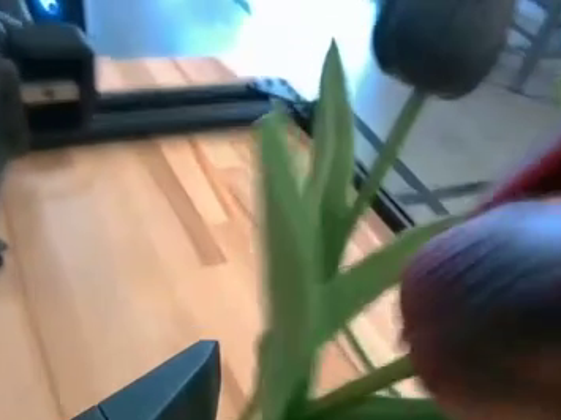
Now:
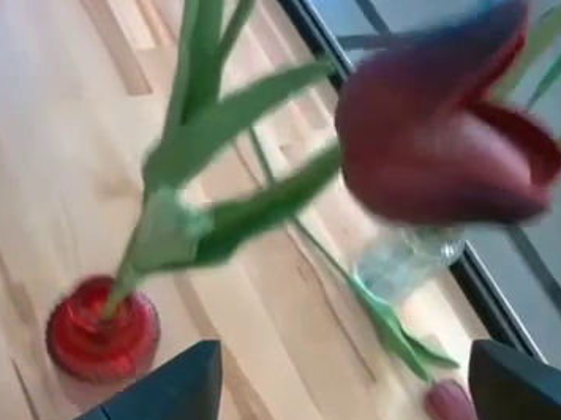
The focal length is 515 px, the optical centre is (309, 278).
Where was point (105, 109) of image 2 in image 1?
[182, 282]
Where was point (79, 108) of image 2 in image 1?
[158, 282]
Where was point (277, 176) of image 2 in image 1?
[358, 334]
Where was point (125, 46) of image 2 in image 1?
[200, 222]
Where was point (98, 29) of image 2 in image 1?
[175, 209]
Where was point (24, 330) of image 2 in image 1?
out of view
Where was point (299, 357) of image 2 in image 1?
out of view
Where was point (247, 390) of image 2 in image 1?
out of view
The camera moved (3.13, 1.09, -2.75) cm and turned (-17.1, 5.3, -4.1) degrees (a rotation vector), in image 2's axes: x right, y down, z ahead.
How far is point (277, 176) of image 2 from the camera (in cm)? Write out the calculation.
Match in image 1: (358, 334)
Lens distortion: small
Corrected for the turn = (358, 334) rotated by (17.1, -5.3, 4.1) degrees = (312, 181)
Disparity in x = 312 - 277 = 35 px
Pixels from centre = 312 - 309 = 3 px
Depth = (focal length * move right - pixels from centre * move ahead) / disparity = (515 * 3.13 - 3 * (-2.75)) / 35 = (1611.95 - (-8.25)) / 35 = 1620.2 / 35 = 46.3 cm
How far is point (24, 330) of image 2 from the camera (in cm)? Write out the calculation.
Match in image 1: out of view, so can't triangulate
Depth: about 34.2 cm
